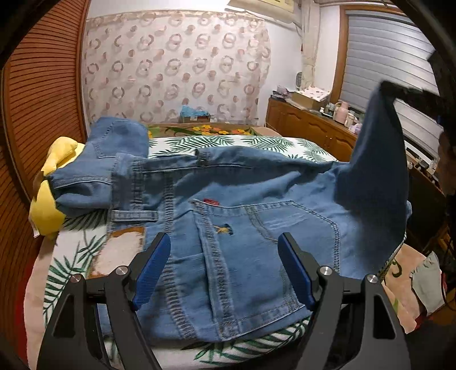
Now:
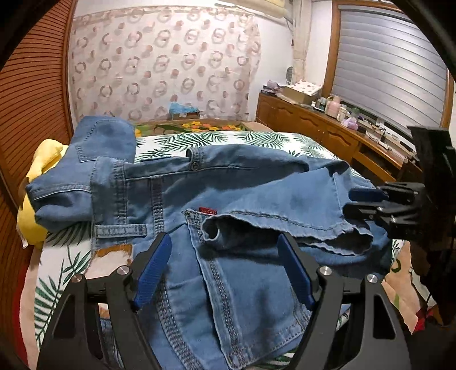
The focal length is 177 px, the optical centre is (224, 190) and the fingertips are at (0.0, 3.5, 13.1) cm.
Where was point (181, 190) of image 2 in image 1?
[189, 183]
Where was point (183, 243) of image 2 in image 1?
[189, 226]
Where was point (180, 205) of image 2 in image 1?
[188, 196]
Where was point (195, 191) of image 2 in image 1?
[201, 184]
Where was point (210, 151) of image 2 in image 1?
[215, 151]
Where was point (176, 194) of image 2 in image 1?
[185, 186]
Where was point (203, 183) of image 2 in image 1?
[209, 178]
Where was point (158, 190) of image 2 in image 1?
[170, 182]
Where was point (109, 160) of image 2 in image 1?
[127, 156]
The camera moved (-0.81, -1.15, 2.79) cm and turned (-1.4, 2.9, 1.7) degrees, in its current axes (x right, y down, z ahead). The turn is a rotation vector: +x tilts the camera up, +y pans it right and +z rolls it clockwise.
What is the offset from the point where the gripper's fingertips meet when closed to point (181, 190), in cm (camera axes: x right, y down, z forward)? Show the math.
Same point in image 1: (189, 183)
Lens distortion: small
With the camera's turn undone = (189, 183) rotated by (1.4, -2.9, -1.7) degrees = (179, 180)
Disparity in y = 180 - 190 = -10 px
Pixels from centre = 180 - 190 = -10 px
Depth = (focal length * move down - pixels from centre * move ahead) / disparity = (177 * (-1.15) - (-10) * 2.79) / (-10) = (-203.55 - (-27.9)) / (-10) = -175.65 / (-10) = 17.6 cm
Right of the camera = (x - centre x) * depth / focal length = (181 - 224) * 17.6 / 177 = -4.3 cm
Down from the camera = (y - centre y) * depth / focal length = (190 - 190) * 17.6 / 177 = 0.0 cm
From the fingertips = (right, down, depth) - fingertips = (-4.3, 0.0, 17.6) - (0.0, 3.5, 13.1) = (-4.3, -3.5, 4.5) cm
Between the fingers? no
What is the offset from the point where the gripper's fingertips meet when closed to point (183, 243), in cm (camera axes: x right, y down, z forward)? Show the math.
Same point in image 1: (189, 226)
Lens distortion: too large to triangulate
Depth ≈ 14.3 cm
Right of the camera ≈ -3.4 cm
Down from the camera ≈ 4.5 cm
From the fingertips = (right, down, depth) - fingertips = (-3.4, 4.5, 14.3) - (0.0, 3.5, 13.1) = (-3.4, 1.0, 1.2) cm
Between the fingers? maybe
